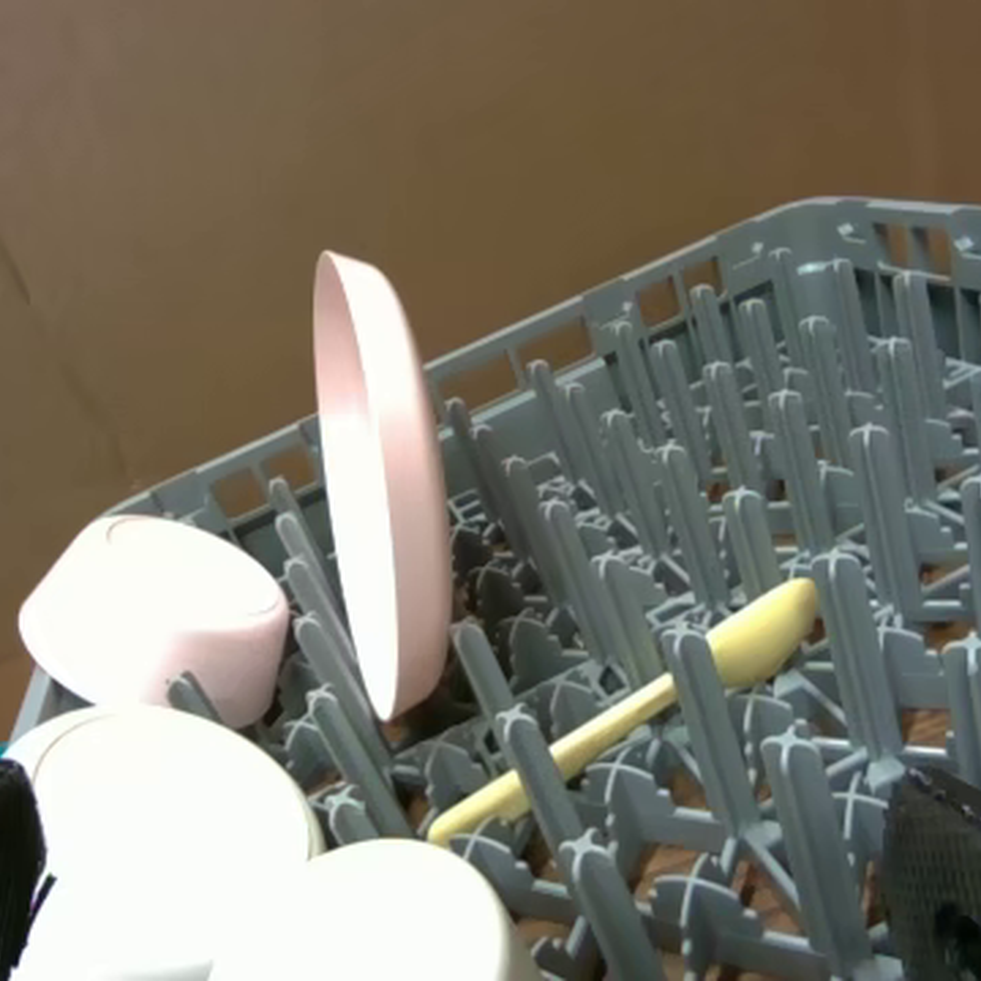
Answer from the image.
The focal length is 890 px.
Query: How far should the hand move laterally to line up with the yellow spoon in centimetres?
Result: right 9.5
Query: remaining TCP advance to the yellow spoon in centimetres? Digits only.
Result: 17.1
